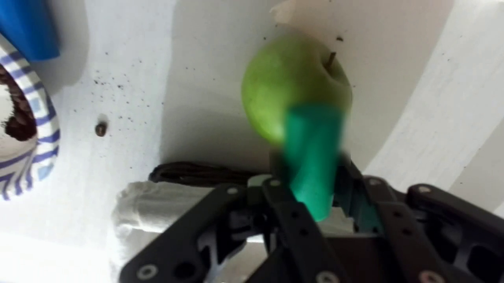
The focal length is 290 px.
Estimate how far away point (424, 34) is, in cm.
21.5
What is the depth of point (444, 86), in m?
0.236
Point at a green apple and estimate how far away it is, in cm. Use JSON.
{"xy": [283, 79], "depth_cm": 16.8}
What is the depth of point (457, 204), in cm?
11.0
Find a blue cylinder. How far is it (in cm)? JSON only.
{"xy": [29, 29], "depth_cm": 17.5}
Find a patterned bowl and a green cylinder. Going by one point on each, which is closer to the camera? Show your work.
Patterned bowl: pixel (45, 118), depth ≈ 18.9 cm
Green cylinder: pixel (313, 134), depth ≈ 14.0 cm
Depths: 14.0 < 18.9
Answer: green cylinder
